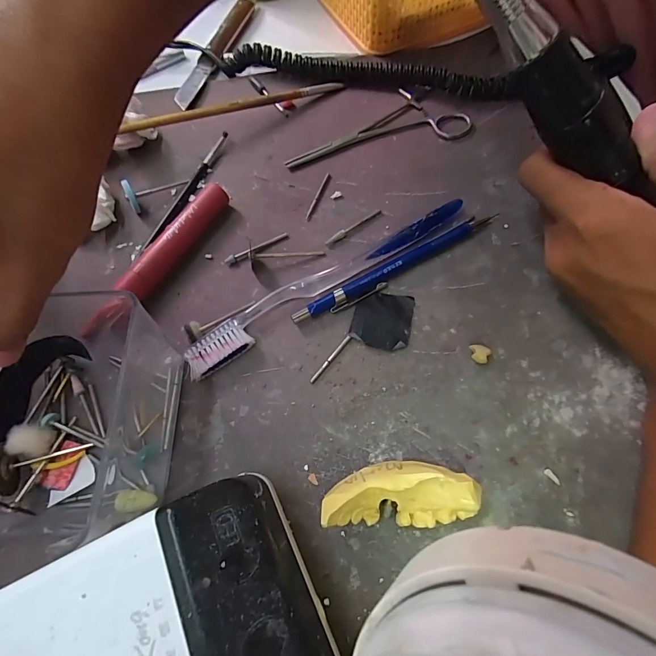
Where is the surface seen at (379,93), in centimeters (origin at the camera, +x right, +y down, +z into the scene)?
(4.1, -18.5, 28.0)

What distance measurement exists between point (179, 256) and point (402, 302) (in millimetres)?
140

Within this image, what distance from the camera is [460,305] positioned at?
0.674 ft

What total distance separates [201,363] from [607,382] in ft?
0.704

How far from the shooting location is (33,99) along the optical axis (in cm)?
9.9

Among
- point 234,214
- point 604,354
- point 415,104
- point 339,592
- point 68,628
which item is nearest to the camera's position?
point 68,628

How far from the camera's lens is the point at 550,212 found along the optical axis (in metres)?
0.175

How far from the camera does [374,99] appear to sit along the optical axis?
10.98 inches

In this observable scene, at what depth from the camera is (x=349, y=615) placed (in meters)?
0.154

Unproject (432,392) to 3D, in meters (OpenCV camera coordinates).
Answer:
(0.055, 0.034, 0.187)

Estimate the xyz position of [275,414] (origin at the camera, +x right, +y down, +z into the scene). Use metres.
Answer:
(-0.028, 0.046, 0.188)

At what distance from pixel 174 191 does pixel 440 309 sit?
0.200 metres

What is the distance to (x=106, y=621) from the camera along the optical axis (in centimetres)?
10.1

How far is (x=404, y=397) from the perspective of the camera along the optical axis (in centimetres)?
18.7

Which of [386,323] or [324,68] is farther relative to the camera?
[324,68]

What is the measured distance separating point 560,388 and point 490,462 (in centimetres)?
5.6

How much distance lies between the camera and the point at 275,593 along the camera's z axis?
0.374 ft

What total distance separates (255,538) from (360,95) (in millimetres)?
306

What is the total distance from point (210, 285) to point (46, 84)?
0.130 metres

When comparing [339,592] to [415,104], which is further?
[415,104]

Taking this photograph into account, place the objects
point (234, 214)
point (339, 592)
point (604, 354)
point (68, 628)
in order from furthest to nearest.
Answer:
point (234, 214) → point (604, 354) → point (339, 592) → point (68, 628)

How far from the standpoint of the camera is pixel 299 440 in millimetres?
182

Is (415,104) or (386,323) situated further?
(415,104)
